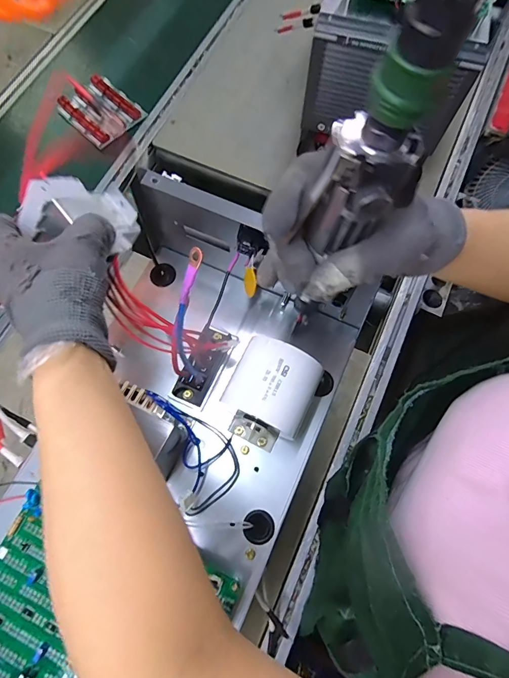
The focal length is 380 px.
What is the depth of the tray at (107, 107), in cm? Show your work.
Endpoints: (71, 77), (131, 128)
Physical span ≈ 17.7 cm
Apparent span = √((131 − 71)² + (128 − 77)²) = 79 px
Distance from the camera = focal length × physical span ÷ apparent span = 380 × 17.7 ÷ 79 = 85.1 cm
